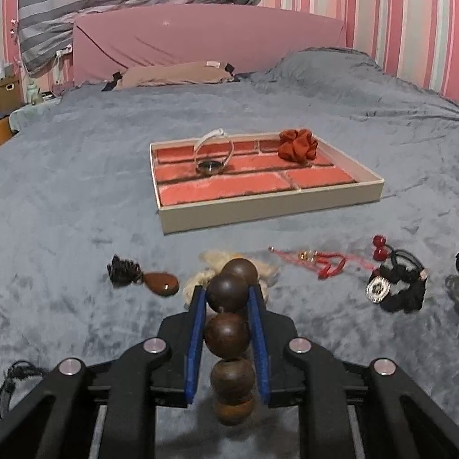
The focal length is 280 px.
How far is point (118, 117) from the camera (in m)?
0.795
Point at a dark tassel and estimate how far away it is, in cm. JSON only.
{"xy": [124, 271], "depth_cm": 24.7}
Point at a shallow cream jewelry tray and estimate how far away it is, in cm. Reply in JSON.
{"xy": [270, 207], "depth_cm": 33.9}
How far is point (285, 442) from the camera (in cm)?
13.5
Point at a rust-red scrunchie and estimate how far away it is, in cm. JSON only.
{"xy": [297, 145], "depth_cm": 48.8}
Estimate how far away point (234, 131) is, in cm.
65.8
